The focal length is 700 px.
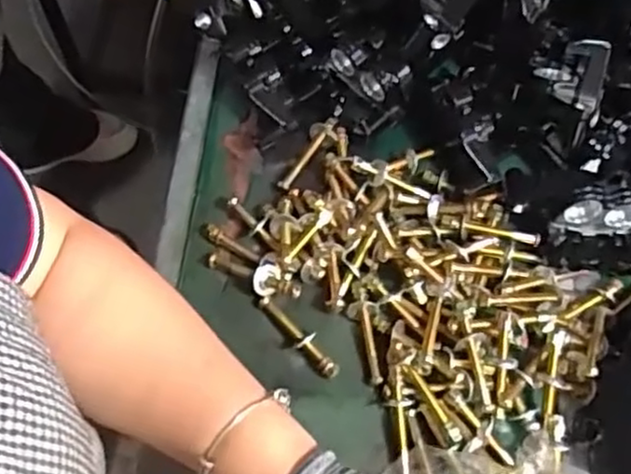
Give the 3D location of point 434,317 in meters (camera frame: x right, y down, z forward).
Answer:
(0.082, 0.055, 0.480)

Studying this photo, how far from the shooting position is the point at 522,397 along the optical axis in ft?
1.49

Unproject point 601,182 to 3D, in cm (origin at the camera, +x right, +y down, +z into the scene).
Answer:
(20.1, -3.8, 49.0)

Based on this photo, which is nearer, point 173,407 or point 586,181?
point 173,407

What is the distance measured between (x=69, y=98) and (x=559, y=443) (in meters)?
1.18

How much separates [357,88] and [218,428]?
1.050ft

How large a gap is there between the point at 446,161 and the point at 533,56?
0.352 ft

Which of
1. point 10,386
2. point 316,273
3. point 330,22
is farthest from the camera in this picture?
point 330,22

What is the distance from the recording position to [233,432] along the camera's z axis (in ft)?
1.11

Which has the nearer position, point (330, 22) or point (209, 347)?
point (209, 347)

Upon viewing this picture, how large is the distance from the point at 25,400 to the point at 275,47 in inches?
15.24

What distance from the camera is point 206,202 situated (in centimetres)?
52.8

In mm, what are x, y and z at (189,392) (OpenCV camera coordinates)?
(-62, 77, 347)

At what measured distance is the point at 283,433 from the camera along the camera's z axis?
34.5 centimetres

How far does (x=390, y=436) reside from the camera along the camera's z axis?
1.502 ft

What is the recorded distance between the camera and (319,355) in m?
0.46

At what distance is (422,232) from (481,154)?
0.247 feet

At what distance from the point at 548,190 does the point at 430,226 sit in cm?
8.9

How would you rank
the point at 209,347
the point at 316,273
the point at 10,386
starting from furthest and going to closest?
the point at 316,273 > the point at 209,347 > the point at 10,386

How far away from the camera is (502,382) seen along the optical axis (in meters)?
0.46

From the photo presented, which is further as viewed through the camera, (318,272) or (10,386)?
(318,272)

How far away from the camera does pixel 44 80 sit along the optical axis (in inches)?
52.48

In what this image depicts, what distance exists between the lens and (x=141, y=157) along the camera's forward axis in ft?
4.54
